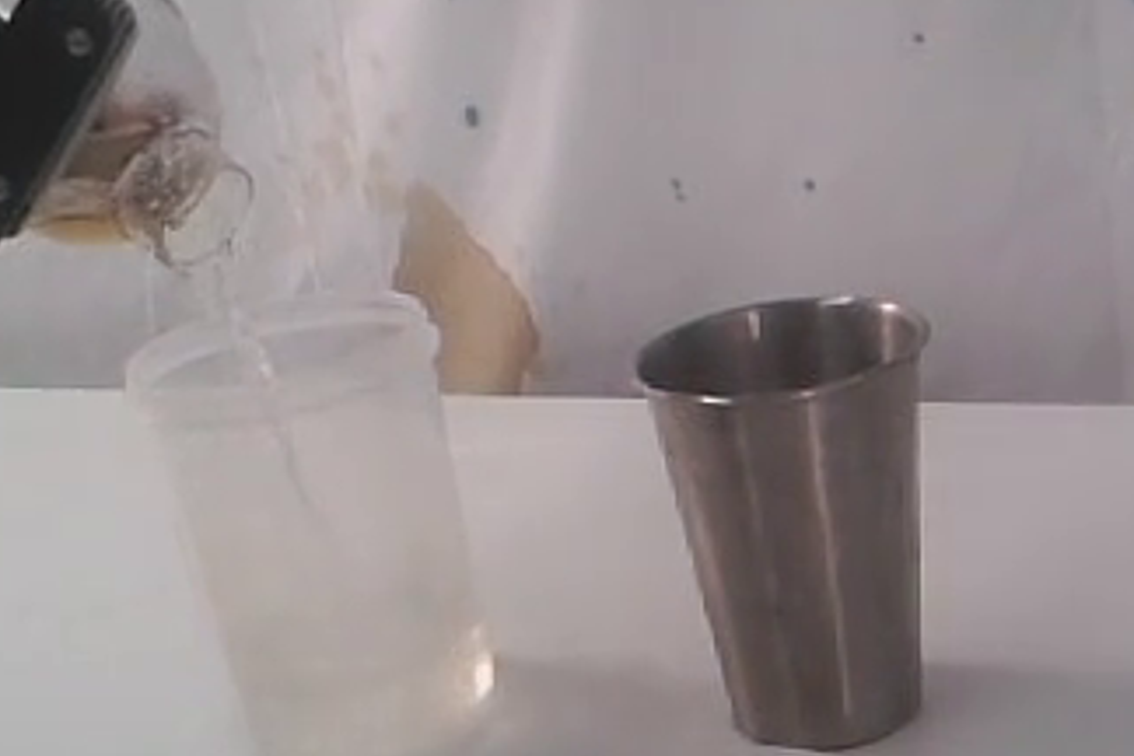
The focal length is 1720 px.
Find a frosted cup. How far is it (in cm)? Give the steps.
Position in the image: (295, 414)
Edge pixels: (199, 577), (455, 492)
Size in the image = sqrt((455 - 199)^2 + (577 - 492)^2) = 270 px
Real size: about 8.6 cm
Depth = focal length * real size / size in the image = 1720 * 8.6 / 270 = 54.8 cm
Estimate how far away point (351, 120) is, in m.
0.969
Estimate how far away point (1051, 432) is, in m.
0.747
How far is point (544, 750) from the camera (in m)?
0.566
